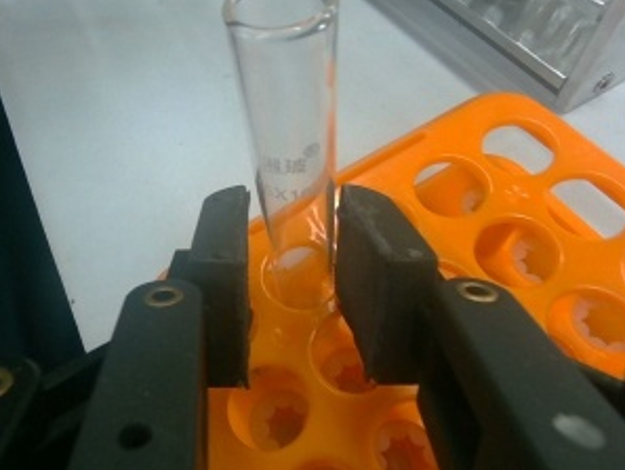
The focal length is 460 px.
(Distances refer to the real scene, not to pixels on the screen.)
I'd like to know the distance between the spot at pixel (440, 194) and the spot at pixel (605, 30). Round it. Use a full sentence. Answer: A string stretched from the spot at pixel (440, 194) to the spot at pixel (605, 30) would measure 9 cm.
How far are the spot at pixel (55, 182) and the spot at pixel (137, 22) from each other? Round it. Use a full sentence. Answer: Taking depth into account, the spot at pixel (55, 182) and the spot at pixel (137, 22) are 11 cm apart.
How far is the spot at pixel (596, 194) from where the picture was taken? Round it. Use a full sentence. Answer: The spot at pixel (596, 194) lies at roughly 18 cm from the camera.
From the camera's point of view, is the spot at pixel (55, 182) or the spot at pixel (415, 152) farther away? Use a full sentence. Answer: Checking the spot at pixel (415, 152) against the spot at pixel (55, 182), the farther from the camera turns out to be the spot at pixel (55, 182).
